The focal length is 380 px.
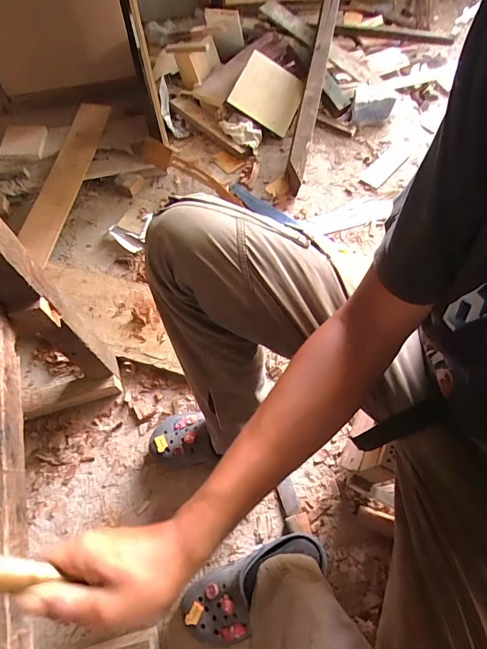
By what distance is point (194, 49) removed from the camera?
111.4 cm

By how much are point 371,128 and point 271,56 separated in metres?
0.394

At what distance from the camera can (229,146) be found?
1121mm

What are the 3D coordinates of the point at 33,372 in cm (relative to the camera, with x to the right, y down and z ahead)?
(-46.9, 10.8, 84.3)

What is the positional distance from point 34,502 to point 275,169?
3.323ft

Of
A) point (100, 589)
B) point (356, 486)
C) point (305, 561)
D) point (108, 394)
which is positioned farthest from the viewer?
point (108, 394)

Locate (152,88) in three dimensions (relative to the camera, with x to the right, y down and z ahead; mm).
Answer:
(-293, -760, 1217)

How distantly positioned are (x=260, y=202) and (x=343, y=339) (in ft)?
2.652

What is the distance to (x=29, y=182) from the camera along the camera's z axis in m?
1.010

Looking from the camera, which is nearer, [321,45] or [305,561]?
[305,561]

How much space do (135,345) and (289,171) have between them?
2.130 ft

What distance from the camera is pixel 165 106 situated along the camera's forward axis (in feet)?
3.729

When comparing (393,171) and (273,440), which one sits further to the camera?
(393,171)

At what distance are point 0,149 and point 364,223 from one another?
109.5cm

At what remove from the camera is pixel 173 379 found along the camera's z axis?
825mm

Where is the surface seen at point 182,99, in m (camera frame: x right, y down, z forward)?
(-0.185, -0.683, 1.146)

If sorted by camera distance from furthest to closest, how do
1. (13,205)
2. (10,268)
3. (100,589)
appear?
(13,205) > (10,268) > (100,589)

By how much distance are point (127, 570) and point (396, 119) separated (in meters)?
1.385

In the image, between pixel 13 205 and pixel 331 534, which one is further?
pixel 13 205

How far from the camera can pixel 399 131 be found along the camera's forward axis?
1220mm

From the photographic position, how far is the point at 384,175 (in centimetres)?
109.9

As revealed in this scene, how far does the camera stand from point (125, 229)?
1030mm

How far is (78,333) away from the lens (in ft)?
2.051
